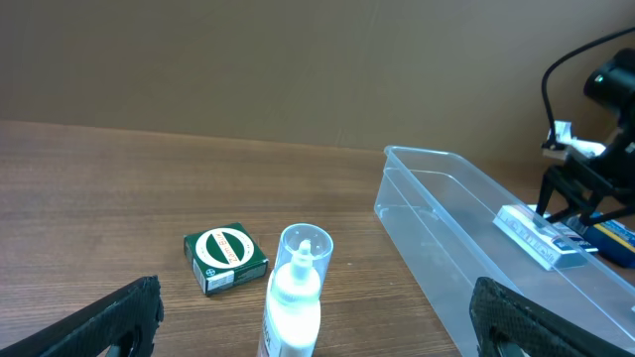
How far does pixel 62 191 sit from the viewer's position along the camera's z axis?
0.379 meters

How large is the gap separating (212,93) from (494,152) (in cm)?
67.0

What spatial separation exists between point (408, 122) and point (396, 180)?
299 mm

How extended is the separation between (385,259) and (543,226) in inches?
7.08

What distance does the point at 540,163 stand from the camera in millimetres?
855

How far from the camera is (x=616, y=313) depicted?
0.934 ft

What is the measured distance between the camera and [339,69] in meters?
0.586

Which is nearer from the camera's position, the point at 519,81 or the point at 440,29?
the point at 440,29

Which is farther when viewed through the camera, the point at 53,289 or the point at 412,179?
the point at 412,179

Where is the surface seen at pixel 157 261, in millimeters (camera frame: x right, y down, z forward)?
(-160, 82, 321)

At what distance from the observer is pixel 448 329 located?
12.57 inches

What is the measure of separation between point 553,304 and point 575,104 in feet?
2.170

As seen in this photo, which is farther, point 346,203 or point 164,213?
point 346,203

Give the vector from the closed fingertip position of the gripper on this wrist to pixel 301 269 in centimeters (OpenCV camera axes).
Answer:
(-0.8, 1.5, 7.8)

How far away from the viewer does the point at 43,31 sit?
45.0 centimetres

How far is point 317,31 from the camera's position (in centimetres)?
54.1

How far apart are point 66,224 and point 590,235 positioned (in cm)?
75.5

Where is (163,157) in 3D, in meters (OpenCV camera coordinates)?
(-0.239, -0.034, 0.498)

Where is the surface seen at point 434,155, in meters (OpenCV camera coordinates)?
(0.170, -0.035, 0.470)

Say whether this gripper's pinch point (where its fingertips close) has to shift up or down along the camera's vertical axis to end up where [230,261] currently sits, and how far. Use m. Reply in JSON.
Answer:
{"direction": "down", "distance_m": 0.045}

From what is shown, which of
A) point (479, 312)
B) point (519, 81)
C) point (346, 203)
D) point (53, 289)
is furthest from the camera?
point (519, 81)

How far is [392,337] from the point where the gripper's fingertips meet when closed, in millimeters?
245

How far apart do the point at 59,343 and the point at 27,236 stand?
0.347 m

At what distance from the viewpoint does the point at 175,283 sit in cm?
30.3

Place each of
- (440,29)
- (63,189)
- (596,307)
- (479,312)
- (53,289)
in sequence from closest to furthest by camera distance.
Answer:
1. (479,312)
2. (53,289)
3. (596,307)
4. (63,189)
5. (440,29)

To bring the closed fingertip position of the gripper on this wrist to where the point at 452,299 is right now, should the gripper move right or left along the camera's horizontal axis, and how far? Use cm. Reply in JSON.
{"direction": "right", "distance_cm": 13.4}

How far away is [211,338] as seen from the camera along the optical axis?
0.263 meters
